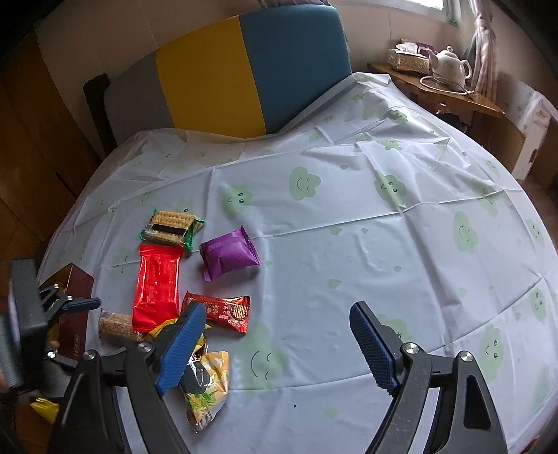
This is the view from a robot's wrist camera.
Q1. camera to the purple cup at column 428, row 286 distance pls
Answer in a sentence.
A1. No purple cup in view, so I can't say.

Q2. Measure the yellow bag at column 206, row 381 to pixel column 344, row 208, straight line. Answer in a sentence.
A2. In the real scene, the yellow bag at column 206, row 381 and pixel column 344, row 208 are separated by 0.243 meters, point to point.

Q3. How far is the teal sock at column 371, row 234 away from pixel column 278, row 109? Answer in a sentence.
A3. I don't see the teal sock anywhere in the frame.

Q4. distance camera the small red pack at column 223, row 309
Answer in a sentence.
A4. From where the picture was taken, the small red pack at column 223, row 309 is about 0.202 meters away.

